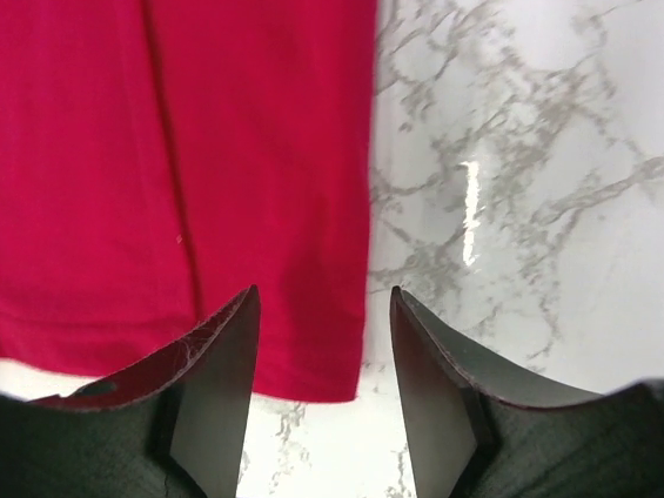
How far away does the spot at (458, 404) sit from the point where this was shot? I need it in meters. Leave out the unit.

0.073

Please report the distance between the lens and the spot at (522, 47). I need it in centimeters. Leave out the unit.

15.0

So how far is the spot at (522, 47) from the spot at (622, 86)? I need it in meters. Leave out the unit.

0.035

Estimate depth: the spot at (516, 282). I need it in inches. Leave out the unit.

6.6

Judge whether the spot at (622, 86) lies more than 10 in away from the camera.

nope

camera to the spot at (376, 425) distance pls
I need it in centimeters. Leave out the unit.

19.2

